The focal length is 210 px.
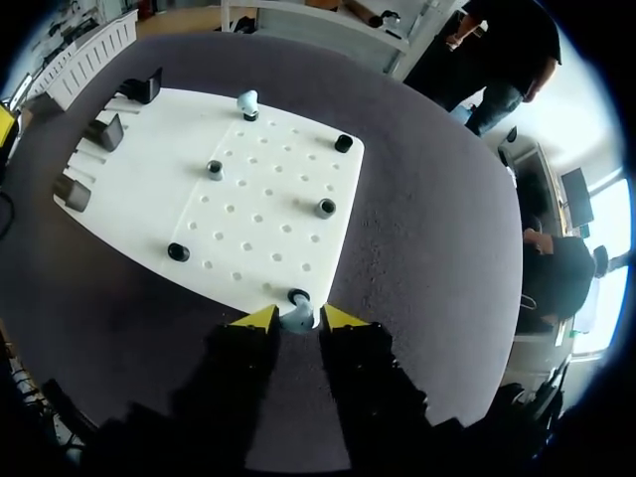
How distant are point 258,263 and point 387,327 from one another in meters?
0.110

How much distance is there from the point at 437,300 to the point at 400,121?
7.83 inches

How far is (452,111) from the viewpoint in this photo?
3.368ft

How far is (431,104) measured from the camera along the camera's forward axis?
23.9 cm

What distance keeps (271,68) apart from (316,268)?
8.84 inches

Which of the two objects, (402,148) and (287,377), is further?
(402,148)

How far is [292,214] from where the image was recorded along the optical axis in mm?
142

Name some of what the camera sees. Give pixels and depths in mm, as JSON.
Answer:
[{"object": "light blue earbud", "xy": [296, 316], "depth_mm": 95}]

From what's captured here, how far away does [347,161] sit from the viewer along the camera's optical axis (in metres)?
0.161

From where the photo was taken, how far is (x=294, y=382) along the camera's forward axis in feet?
0.400

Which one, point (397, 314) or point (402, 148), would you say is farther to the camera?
point (402, 148)

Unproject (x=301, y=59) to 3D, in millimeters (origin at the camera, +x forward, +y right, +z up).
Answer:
(201, -5, 221)

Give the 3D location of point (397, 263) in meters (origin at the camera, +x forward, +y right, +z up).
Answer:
(0.159, 0.074, -0.026)

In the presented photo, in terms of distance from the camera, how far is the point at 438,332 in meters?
0.153

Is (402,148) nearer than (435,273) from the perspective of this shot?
No

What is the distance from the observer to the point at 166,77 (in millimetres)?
158

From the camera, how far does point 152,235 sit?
0.118m

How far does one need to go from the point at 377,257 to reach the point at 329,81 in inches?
7.86
